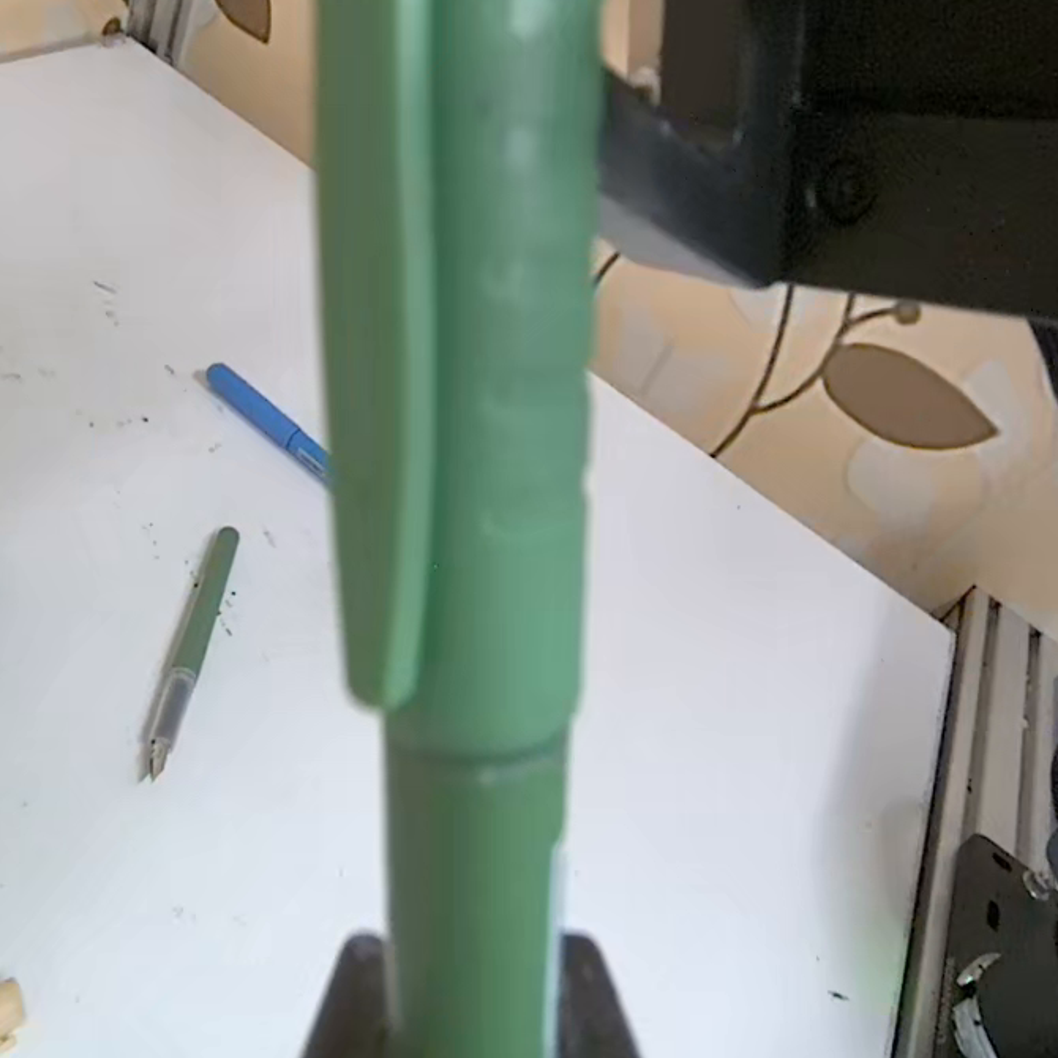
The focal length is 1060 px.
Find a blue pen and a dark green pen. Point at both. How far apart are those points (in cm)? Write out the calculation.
Blue pen: at (237, 392), depth ≈ 55.1 cm
Dark green pen: at (215, 564), depth ≈ 46.8 cm
Gap across the image ≈ 7.2 cm
Depth gap = 55.1 − 46.8 = 8.3 cm
Total distance = √(gap across the image² + depth gap²) = √(7.2² + 8.3²) = 11.0 cm
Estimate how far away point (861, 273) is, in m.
0.126
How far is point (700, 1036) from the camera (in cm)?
40.5
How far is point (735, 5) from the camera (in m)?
0.112
